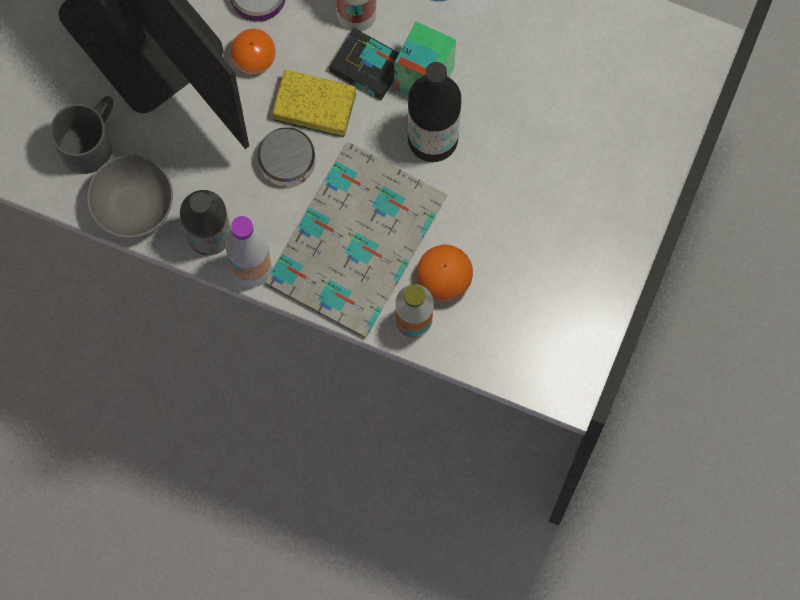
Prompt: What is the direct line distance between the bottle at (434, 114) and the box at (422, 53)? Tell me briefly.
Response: The Euclidean distance from the bottle at (434, 114) to the box at (422, 53) measures 0.14 meters.

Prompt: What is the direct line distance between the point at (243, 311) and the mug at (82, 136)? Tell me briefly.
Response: The Euclidean distance from the point at (243, 311) to the mug at (82, 136) measures 0.85 meters.

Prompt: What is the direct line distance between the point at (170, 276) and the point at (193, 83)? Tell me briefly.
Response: The Euclidean distance from the point at (170, 276) to the point at (193, 83) measures 0.94 meters.

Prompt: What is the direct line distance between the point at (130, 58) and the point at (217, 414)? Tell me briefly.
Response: The Euclidean distance from the point at (130, 58) to the point at (217, 414) measures 0.92 meters.

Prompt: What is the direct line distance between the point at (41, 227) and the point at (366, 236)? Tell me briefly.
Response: The Euclidean distance from the point at (41, 227) to the point at (366, 236) measures 1.06 meters.

